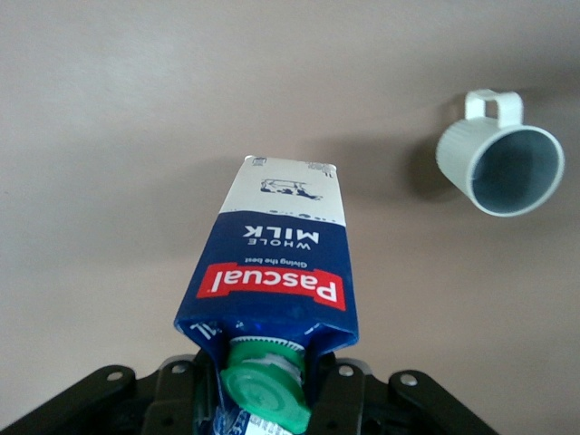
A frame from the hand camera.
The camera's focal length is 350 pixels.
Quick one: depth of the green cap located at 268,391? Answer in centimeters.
12.1 centimeters.

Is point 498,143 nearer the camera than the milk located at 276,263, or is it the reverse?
The milk located at 276,263.

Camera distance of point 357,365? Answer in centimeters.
12.1 centimeters.

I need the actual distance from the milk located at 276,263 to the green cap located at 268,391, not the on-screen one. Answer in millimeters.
49 millimeters.

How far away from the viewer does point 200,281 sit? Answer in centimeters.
13.5 centimeters.

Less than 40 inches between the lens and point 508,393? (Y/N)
Y.

